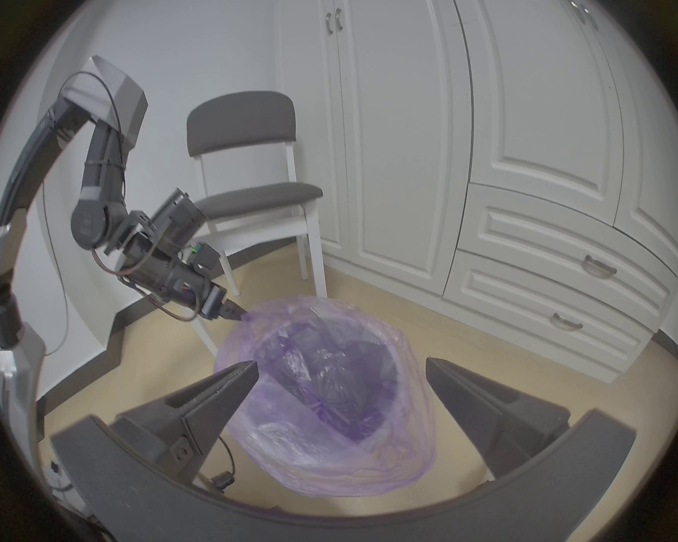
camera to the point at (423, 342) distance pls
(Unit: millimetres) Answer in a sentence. Measured from the camera, the point at (423, 342) is 510mm away.
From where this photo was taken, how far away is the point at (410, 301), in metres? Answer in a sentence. Measured from the camera, the point at (410, 301) is 0.673m away.
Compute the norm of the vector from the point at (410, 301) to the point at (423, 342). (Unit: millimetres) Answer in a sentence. The estimated distance from the point at (423, 342) to the point at (410, 301) is 194mm.
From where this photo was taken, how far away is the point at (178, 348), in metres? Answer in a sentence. In camera coordinates, the point at (178, 348) has a depth of 0.510m.
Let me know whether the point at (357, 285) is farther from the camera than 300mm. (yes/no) Yes.
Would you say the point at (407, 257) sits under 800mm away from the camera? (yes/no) Yes.
